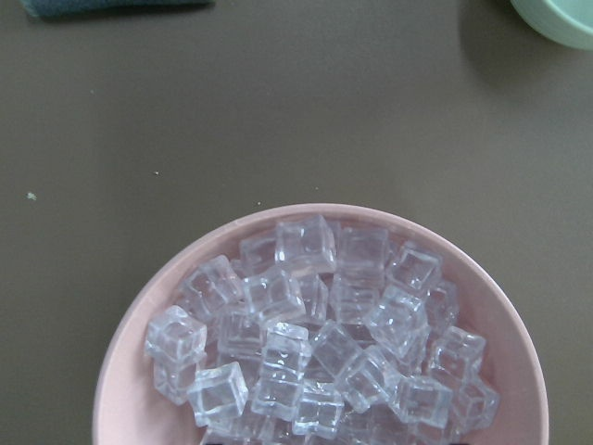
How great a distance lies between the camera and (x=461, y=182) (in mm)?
285

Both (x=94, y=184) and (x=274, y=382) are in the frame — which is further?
(x=94, y=184)

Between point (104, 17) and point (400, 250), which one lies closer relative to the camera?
point (400, 250)

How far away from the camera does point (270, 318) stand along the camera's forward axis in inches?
8.48

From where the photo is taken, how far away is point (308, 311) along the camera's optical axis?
0.217 m

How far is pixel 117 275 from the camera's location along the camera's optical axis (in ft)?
0.935

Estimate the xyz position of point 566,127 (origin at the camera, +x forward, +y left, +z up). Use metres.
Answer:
(0.285, -0.179, 0.063)

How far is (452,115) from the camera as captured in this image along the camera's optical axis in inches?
11.21

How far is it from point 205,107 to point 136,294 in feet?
0.435

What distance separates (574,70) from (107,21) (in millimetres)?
313

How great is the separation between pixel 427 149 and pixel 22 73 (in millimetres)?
274

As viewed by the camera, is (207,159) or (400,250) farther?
(207,159)

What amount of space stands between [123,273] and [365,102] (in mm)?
197

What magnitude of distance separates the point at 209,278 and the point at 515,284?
0.203 metres

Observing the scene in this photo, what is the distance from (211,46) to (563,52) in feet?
0.770

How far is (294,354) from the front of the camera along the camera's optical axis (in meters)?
0.221

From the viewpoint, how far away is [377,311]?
0.694ft

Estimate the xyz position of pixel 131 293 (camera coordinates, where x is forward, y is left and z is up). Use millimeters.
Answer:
(285, 111, -48)

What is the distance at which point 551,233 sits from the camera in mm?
286

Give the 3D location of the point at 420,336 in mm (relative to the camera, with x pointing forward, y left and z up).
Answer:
(217, -62, -59)

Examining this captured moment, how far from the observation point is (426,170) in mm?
285
